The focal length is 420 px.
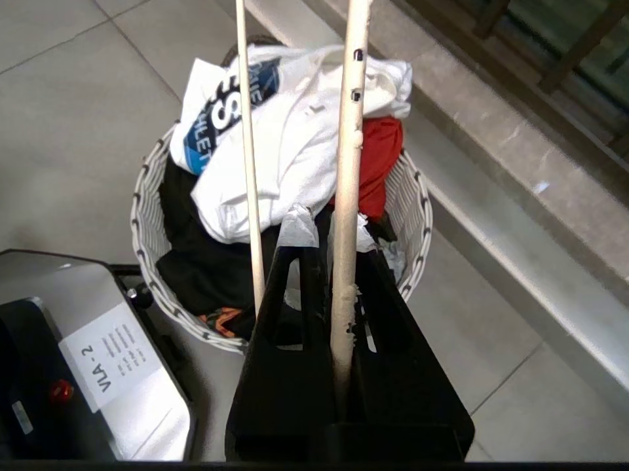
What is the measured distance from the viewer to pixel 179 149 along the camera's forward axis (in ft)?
1.66

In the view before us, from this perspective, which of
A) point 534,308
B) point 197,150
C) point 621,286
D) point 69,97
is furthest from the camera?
point 69,97

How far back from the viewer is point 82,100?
941mm

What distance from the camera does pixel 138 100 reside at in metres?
0.96

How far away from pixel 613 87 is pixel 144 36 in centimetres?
97.6

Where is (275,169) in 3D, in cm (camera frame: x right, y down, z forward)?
(-4.1, -6.8, 44.0)

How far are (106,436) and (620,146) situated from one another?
2.484 ft

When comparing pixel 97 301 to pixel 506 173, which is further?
pixel 506 173

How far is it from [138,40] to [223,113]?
0.72 m

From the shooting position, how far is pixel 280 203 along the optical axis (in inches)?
17.74

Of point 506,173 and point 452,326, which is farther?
point 452,326

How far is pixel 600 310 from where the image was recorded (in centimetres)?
70.4

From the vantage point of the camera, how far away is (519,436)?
77.2 cm

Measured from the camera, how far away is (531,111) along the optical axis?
0.66 m

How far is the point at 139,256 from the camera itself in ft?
1.58

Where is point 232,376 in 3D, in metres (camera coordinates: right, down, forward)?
(-0.149, 0.255, 0.759)

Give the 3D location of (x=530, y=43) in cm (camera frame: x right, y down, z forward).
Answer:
(32.0, -28.7, 65.3)

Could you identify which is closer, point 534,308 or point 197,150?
point 197,150

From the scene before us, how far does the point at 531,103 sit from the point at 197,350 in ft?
2.25

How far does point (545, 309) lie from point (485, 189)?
251 millimetres

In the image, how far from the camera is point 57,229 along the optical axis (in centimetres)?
82.5

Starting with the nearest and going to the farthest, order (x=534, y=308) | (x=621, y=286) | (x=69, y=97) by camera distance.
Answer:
(x=621, y=286) < (x=534, y=308) < (x=69, y=97)

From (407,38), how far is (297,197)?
42.9 cm
